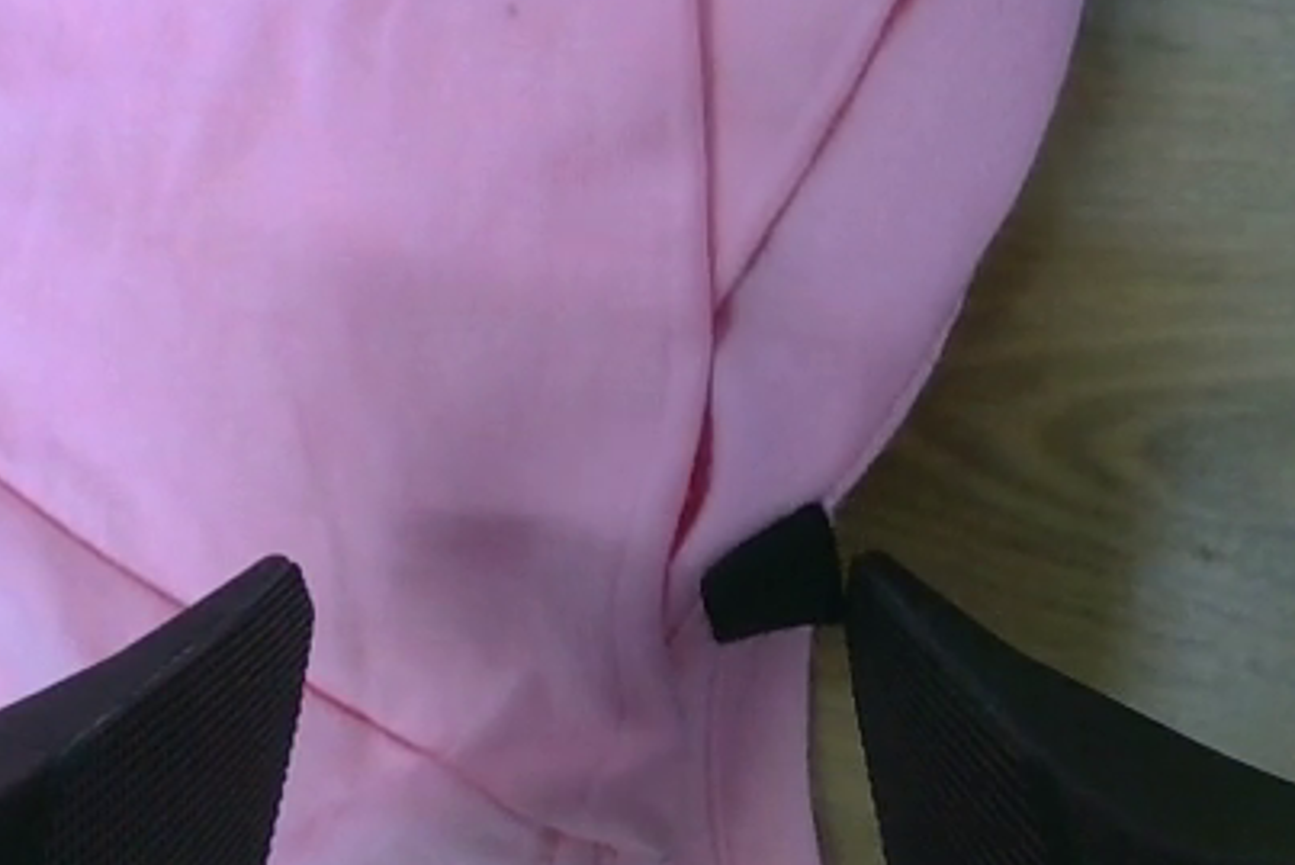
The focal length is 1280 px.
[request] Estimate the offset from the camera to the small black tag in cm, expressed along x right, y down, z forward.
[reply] [1.8, 1.8, 14.2]
